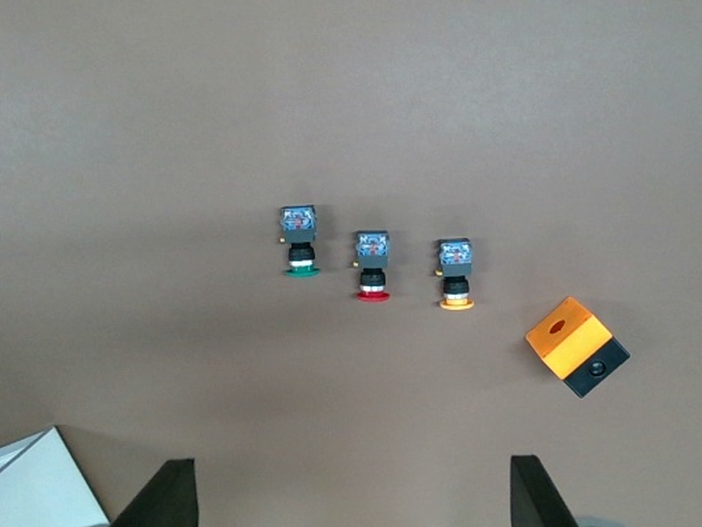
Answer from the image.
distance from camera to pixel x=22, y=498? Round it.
60 centimeters, roughly.
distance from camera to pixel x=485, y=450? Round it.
66 centimeters, roughly.
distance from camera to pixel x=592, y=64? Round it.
55 centimeters, roughly.
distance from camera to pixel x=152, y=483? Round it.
14 centimeters, roughly.
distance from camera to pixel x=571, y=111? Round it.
57 centimeters, roughly.
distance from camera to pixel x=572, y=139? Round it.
57 centimeters, roughly.
